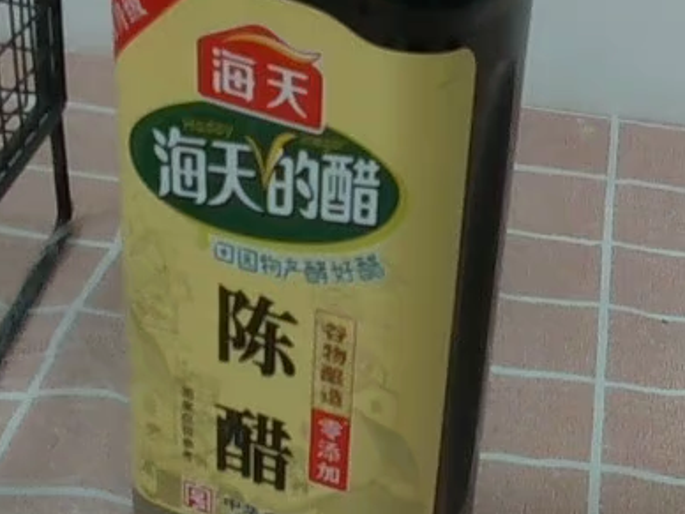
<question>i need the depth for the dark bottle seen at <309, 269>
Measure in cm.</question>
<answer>27.0</answer>
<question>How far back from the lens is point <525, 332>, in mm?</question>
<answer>474</answer>
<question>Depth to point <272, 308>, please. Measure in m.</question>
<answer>0.278</answer>
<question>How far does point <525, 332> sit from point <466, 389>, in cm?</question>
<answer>18.3</answer>
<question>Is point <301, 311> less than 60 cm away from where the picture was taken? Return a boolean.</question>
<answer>true</answer>
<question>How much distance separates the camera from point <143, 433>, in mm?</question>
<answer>315</answer>
